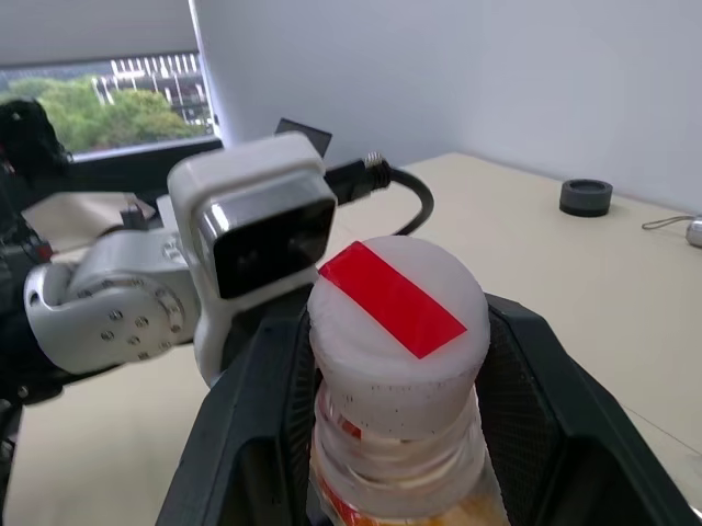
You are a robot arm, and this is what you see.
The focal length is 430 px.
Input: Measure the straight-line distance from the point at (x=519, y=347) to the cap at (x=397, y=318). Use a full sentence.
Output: A string stretched from the point at (x=519, y=347) to the cap at (x=397, y=318) would measure 21 millimeters.
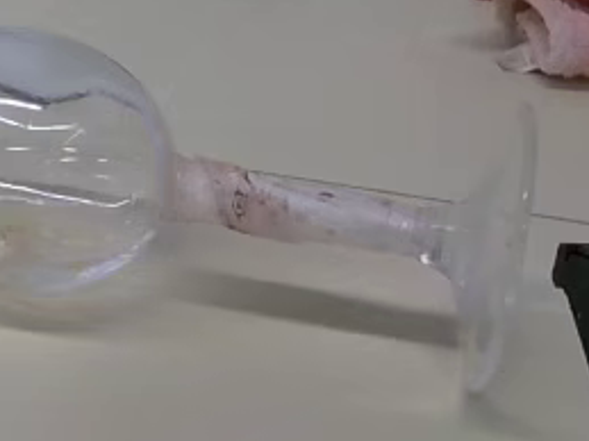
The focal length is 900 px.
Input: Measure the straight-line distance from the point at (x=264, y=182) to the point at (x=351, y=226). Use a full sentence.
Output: A string stretched from the point at (x=264, y=182) to the point at (x=351, y=226) would measure 25 millimeters.
